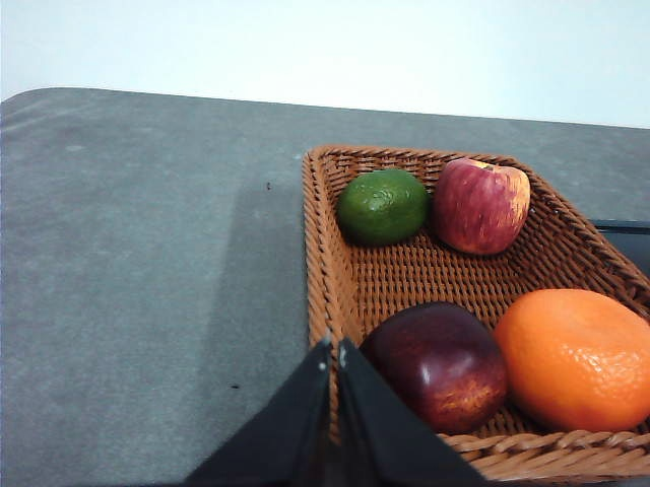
deeper object, pixel x=614, y=91 vs pixel x=82, y=306:
pixel x=614, y=91
measured distance pixel x=453, y=389 to the dark red plum-like fruit at pixel x=439, y=363 (inches):
0.4
dimpled orange (x, y):
x=574, y=357
